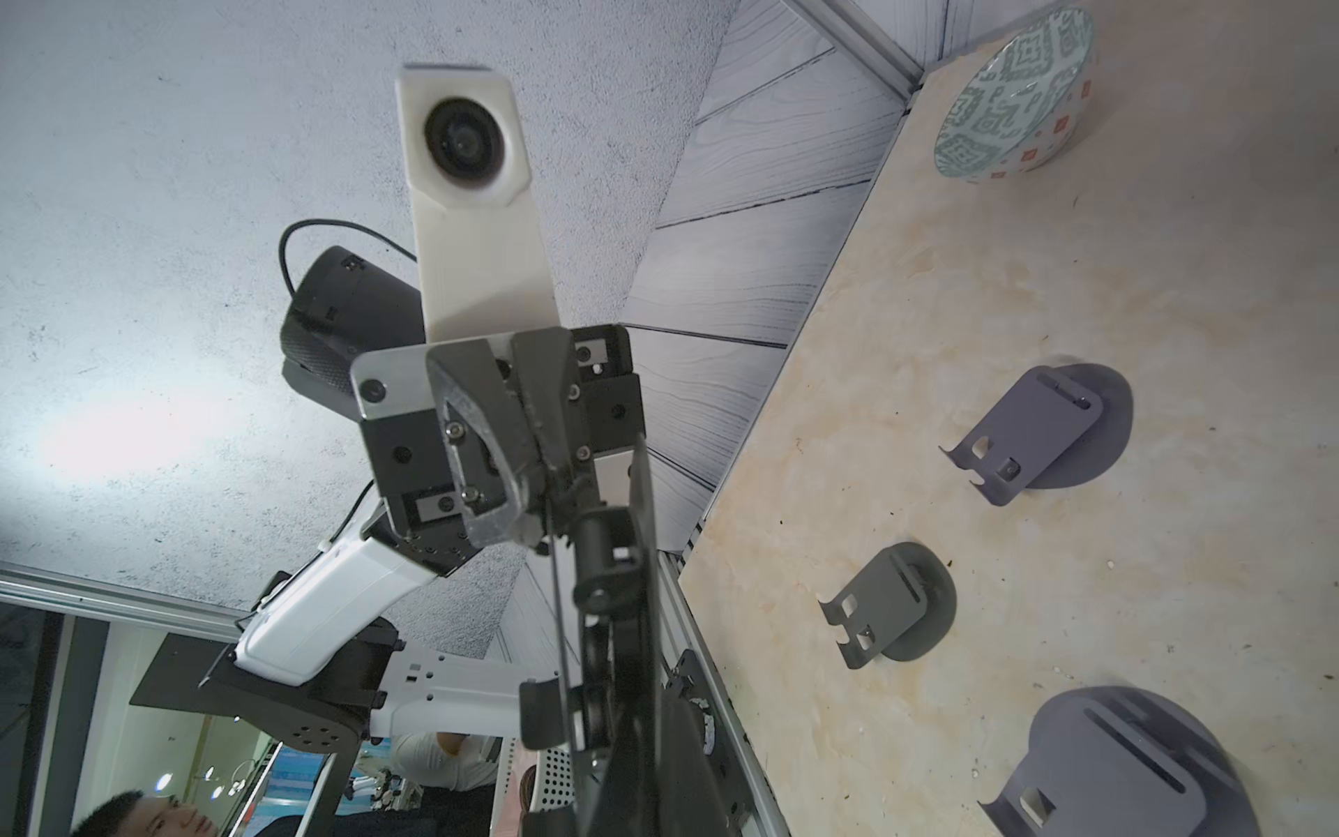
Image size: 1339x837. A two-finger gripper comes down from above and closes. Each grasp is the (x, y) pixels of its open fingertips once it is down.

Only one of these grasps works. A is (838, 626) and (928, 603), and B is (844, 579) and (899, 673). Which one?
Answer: B

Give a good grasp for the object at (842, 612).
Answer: [[845, 578], [906, 667]]

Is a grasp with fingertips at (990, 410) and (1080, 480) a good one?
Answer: Yes

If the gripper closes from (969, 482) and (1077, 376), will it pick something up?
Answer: Yes

